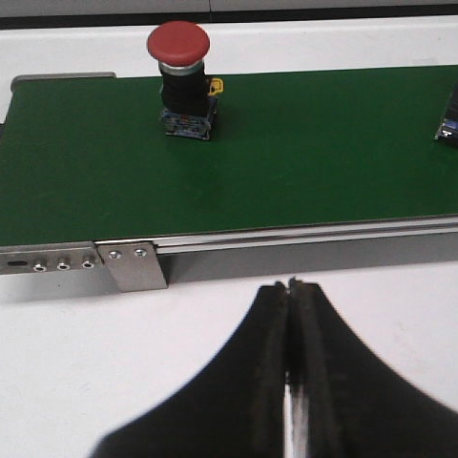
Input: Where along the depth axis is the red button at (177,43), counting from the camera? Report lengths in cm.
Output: 28.4
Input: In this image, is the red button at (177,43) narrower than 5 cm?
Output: Yes.
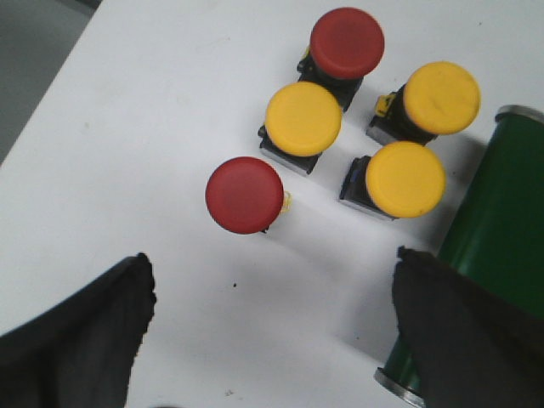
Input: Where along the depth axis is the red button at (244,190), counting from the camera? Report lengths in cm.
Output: 20.1
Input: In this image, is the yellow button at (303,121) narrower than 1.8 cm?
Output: No.
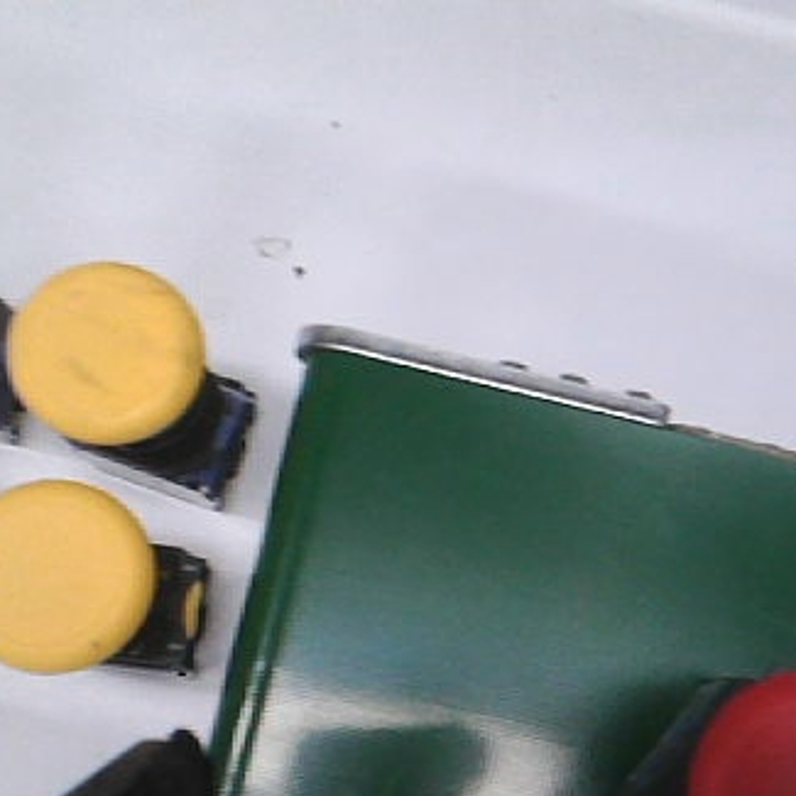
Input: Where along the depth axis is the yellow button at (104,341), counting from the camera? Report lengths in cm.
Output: 24.2
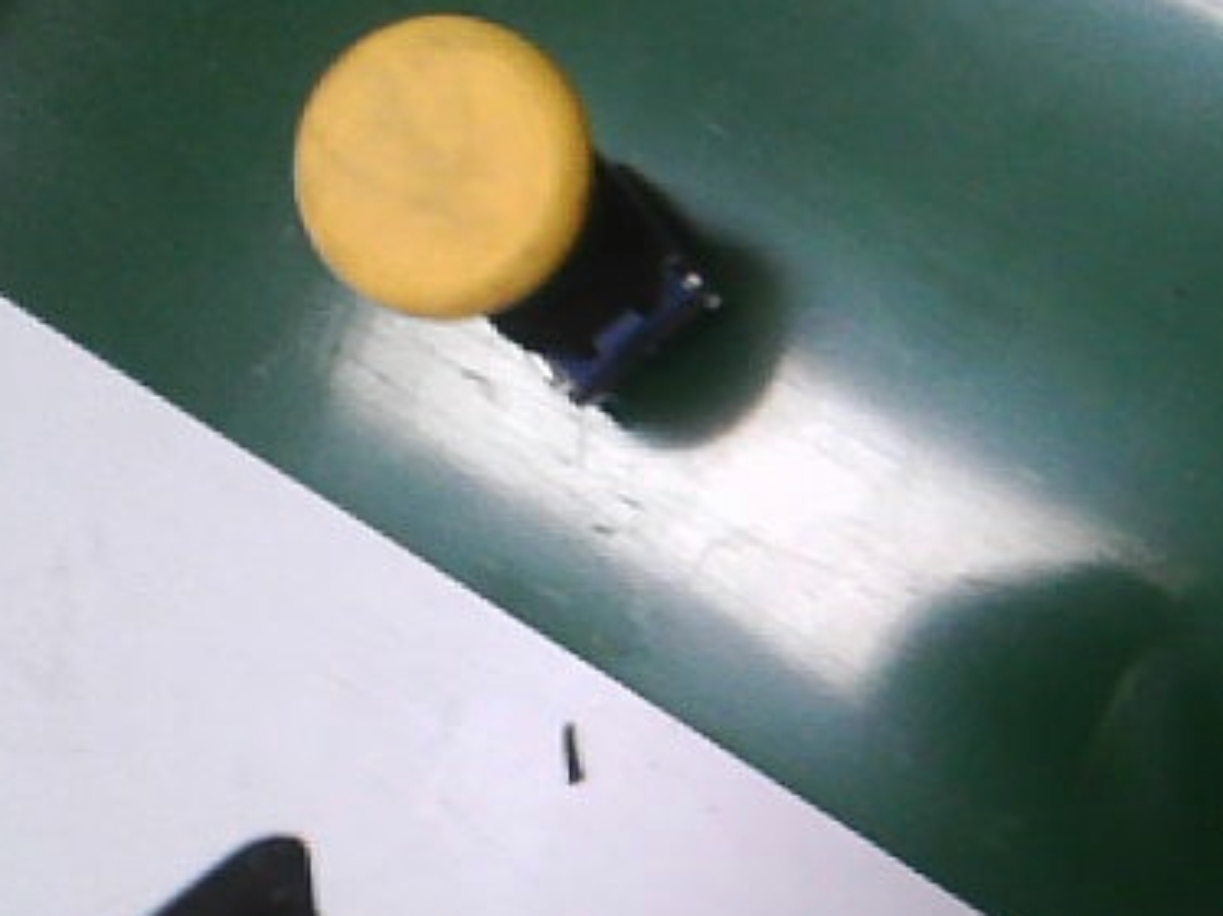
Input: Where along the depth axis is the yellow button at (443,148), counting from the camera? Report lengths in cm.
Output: 17.8
